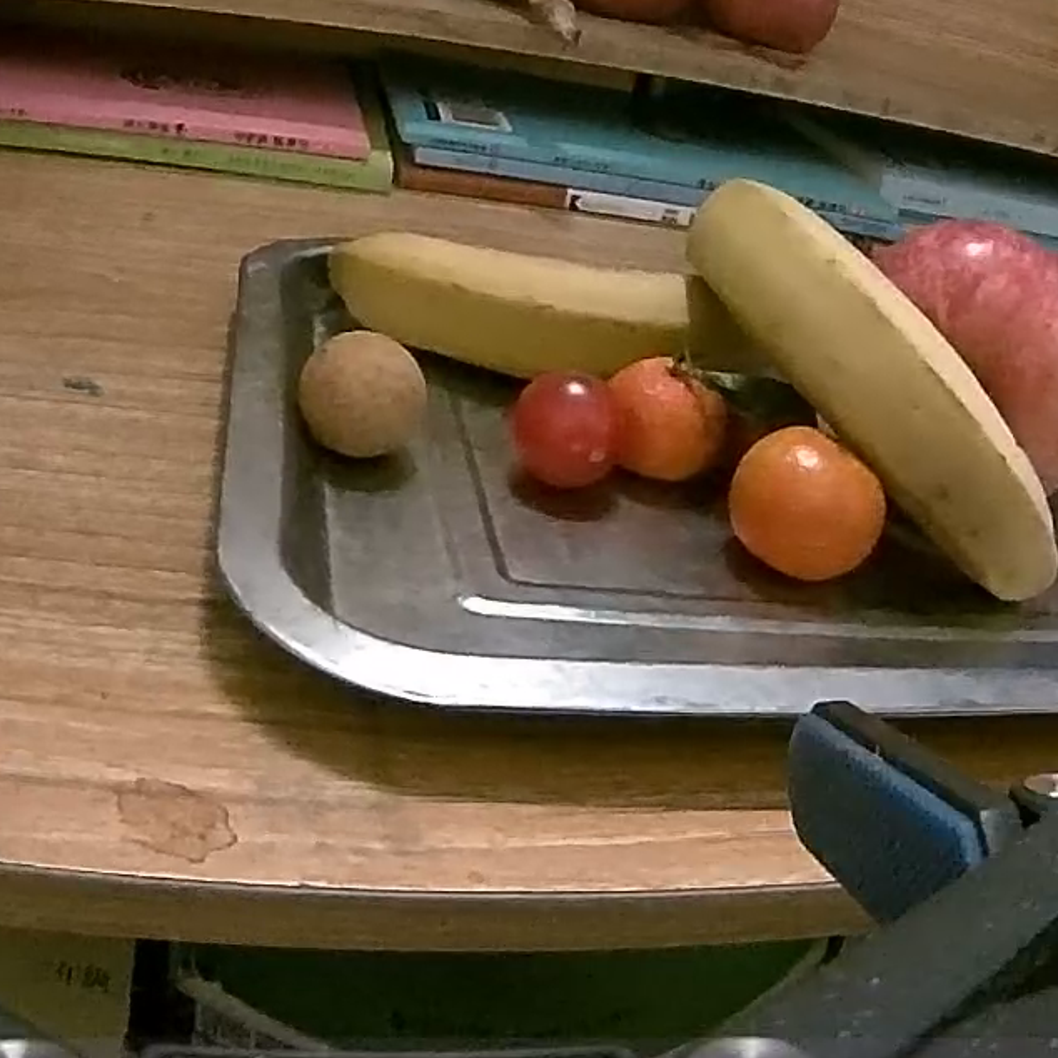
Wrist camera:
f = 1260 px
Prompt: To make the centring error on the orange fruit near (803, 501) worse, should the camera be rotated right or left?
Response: left

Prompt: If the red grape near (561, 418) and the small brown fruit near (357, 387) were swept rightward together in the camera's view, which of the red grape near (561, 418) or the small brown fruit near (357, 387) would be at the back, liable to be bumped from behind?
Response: the small brown fruit

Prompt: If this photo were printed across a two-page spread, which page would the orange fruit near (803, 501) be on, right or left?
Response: right

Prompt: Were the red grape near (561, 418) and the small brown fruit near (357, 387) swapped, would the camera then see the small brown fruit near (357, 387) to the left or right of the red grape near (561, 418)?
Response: right

